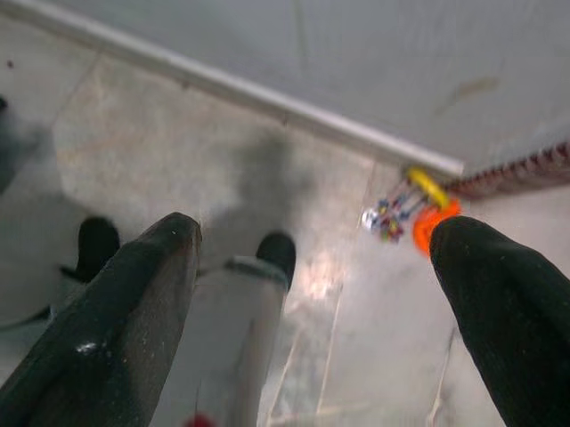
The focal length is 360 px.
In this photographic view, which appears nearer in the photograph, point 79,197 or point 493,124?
point 493,124

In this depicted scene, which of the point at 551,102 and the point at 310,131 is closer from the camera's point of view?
the point at 551,102

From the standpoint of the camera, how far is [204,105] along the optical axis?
60.6cm

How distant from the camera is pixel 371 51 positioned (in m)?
0.31

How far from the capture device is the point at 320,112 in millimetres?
483

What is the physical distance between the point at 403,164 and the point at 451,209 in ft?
0.41

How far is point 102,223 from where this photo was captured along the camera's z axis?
617mm

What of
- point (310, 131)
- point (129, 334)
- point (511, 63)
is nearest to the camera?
point (129, 334)

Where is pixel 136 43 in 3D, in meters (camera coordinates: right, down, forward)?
(-0.207, -0.232, 0.501)

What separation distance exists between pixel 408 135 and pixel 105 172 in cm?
49.0

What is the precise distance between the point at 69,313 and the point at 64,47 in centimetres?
71.1

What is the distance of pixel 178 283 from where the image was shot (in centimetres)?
8.3

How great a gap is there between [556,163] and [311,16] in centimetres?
27.1

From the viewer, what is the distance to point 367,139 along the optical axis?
0.50 metres

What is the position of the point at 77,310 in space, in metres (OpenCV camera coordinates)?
(-0.035, 0.017, 0.060)

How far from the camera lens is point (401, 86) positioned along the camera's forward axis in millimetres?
349

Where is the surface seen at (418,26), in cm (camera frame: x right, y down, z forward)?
(9.6, -13.3, 26.1)

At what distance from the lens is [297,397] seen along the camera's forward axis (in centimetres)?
60.4

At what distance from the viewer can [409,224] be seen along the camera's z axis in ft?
2.02

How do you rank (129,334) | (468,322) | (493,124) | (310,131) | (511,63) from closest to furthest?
(129,334), (468,322), (511,63), (493,124), (310,131)

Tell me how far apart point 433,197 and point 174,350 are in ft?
1.85

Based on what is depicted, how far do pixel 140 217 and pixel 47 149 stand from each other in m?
0.20

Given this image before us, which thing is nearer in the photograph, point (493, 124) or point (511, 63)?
point (511, 63)
